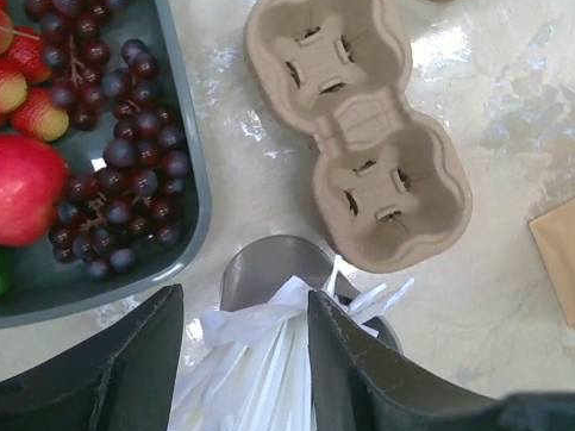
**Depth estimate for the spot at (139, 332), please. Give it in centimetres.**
Relative to the camera, the spot at (139, 332) sits at a depth of 9.8 cm.

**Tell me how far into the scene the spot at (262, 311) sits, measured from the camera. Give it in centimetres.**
Looking through the camera, the spot at (262, 311) is about 18.6 cm away.

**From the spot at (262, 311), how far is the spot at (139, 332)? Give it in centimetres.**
A string stretched from the spot at (262, 311) to the spot at (139, 332) would measure 9.1 cm.

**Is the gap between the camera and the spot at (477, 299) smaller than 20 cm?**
Nope

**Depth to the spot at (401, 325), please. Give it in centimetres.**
In camera coordinates, the spot at (401, 325) has a depth of 42.2 cm.

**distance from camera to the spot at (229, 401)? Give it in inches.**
The spot at (229, 401) sits 7.1 in from the camera.

